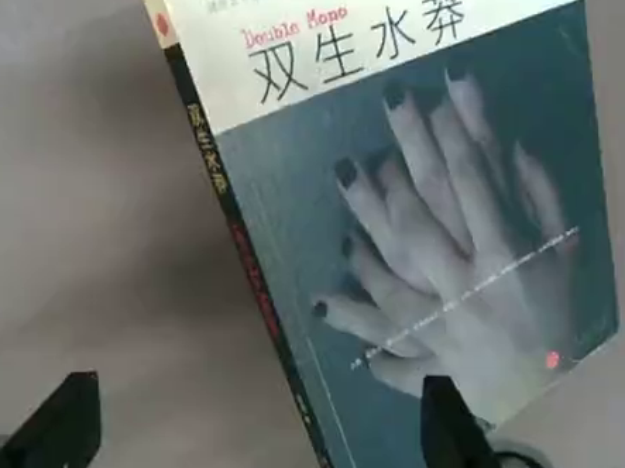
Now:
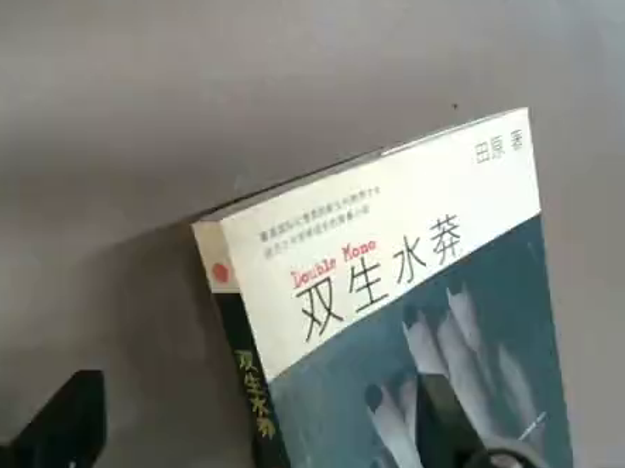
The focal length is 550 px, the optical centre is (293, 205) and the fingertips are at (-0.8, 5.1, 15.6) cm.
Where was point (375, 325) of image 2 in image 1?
[348, 98]
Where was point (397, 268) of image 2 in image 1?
[376, 41]
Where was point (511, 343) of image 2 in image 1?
[533, 144]
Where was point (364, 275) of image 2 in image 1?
[334, 44]
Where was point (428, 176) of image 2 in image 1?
out of view
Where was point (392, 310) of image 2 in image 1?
[370, 86]
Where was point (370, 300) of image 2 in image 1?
[341, 72]
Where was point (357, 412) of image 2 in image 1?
[325, 183]
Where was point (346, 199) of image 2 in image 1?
out of view
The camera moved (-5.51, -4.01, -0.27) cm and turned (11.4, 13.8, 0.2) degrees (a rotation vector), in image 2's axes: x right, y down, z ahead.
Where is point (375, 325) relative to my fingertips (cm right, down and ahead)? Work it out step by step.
In image 1: (348, 98)
Lens distortion: small
Corrected for the turn = (348, 98) rotated by (-11.4, -13.8, -0.2) degrees = (214, 209)
Shift in x = 214 - 375 = -161 px
Pixels from centre = 214 - 293 = -79 px
Depth = (focal length * move right - pixels from centre * move ahead) / shift = (550 * (-5.51) - (-79) * (-0.27)) / (-161) = (-3030.5 - 21.33) / (-161) = -3051.83 / (-161) = 19.0 cm
Right of the camera = (x - centre x) * depth / focal length = (375 - 293) * 19.0 / 550 = 2.8 cm
Down from the camera = (y - centre y) * depth / focal length = (325 - 205) * 19.0 / 550 = 4.1 cm
From the fingertips = (right, down, depth) - fingertips = (2.8, 4.1, 19.0) - (-0.8, 5.1, 15.6) = (3.6, -1.0, 3.4) cm
Would the fingertips close on that exact spot? no
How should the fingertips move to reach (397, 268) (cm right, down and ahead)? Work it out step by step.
In image 1: (376, 41)
Lens distortion: small
Corrected for the turn = (376, 41) rotated by (-11.4, -13.8, -0.2) degrees = (241, 156)
Shift in x = 241 - 397 = -156 px
Pixels from centre = 241 - 293 = -52 px
Depth = (focal length * move right - pixels from centre * move ahead) / shift = (550 * (-5.51) - (-52) * (-0.27)) / (-156) = (-3030.5 - 14.04) / (-156) = -3044.54 / (-156) = 19.5 cm
Right of the camera = (x - centre x) * depth / focal length = (397 - 293) * 19.5 / 550 = 3.7 cm
Down from the camera = (y - centre y) * depth / focal length = (268 - 205) * 19.5 / 550 = 2.2 cm
From the fingertips = (right, down, depth) - fingertips = (3.7, 2.2, 19.5) - (-0.8, 5.1, 15.6) = (4.5, -2.9, 3.9) cm
Would the fingertips close on that exact spot? no
